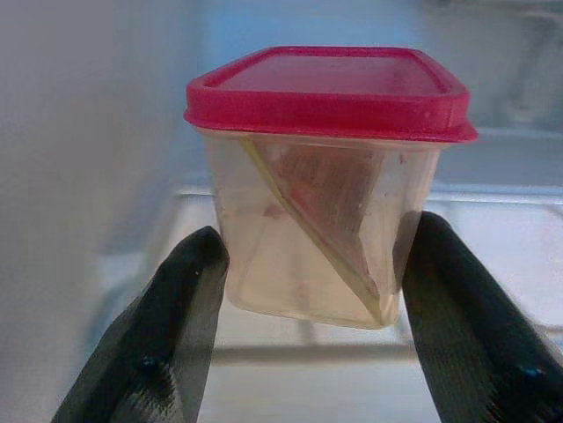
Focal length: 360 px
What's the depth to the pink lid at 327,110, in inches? 2.7 in.
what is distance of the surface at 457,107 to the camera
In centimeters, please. 6.6 cm.
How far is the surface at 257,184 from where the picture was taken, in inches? 3.4 in.
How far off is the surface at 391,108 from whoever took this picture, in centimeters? 6.6 cm.
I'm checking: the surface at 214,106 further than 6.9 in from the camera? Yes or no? No.
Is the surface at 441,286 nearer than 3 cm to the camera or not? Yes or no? No.
